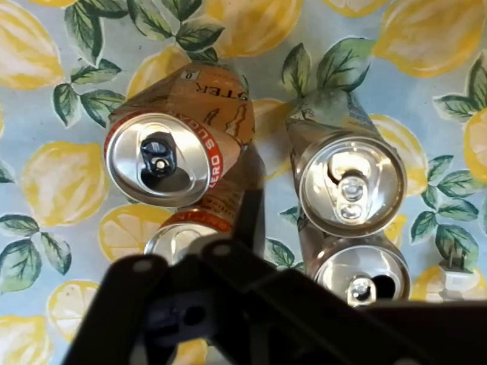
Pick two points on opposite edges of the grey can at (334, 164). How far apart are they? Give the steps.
Actual size ≈ 5.2 cm
Edges: (293, 171), (397, 154)
Size in the image = sqrt((397 - 293)^2 + (171 - 154)^2) = 105 px
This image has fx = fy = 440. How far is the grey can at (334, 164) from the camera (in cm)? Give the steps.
Distance = focal length * actual size / size in the image = 440 * 5.2 / 105 = 21.8 cm
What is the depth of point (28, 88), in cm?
35.1
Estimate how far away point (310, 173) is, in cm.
21.8
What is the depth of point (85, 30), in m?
0.339
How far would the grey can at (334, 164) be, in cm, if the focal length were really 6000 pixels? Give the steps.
Distance = focal length * actual size / size in the image = 6000 * 5.2 / 105 = 297.1 cm
